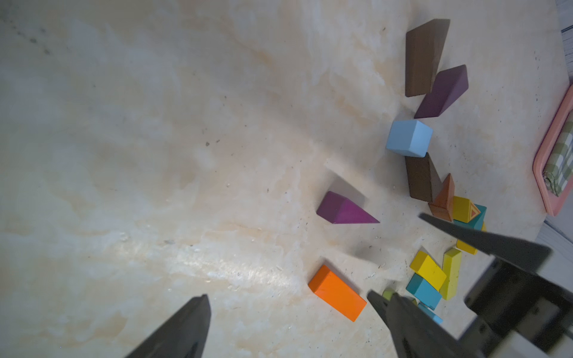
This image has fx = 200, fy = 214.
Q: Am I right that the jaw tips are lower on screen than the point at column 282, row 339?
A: No
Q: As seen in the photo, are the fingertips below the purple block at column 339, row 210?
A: Yes
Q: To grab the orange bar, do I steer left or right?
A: Right
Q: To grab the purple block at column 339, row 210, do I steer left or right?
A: Right
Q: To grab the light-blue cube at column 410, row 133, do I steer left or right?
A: Right
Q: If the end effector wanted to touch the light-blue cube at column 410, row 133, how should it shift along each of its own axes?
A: Right by 12.2 centimetres, up by 4.3 centimetres, forward by 14.9 centimetres
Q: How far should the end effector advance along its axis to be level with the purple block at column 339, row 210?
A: 9.7 centimetres
